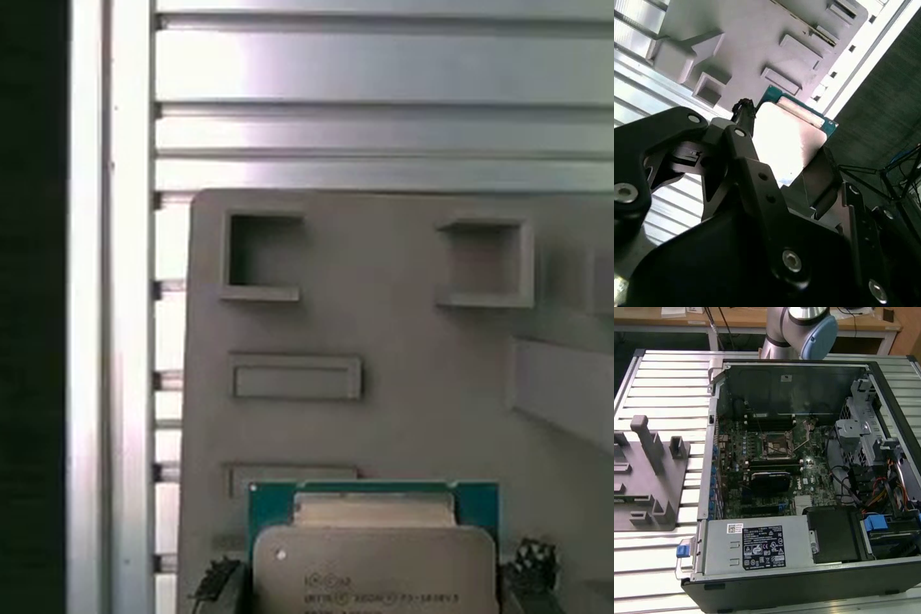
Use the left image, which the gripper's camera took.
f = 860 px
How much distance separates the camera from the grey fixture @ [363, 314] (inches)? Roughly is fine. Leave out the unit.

15

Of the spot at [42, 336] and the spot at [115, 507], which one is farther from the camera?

spot at [42, 336]

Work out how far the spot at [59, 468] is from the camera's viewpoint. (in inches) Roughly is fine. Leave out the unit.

47

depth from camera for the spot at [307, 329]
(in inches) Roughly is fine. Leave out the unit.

15

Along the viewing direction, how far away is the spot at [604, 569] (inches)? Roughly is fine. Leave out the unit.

15

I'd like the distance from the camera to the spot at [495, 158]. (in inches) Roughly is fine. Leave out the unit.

15

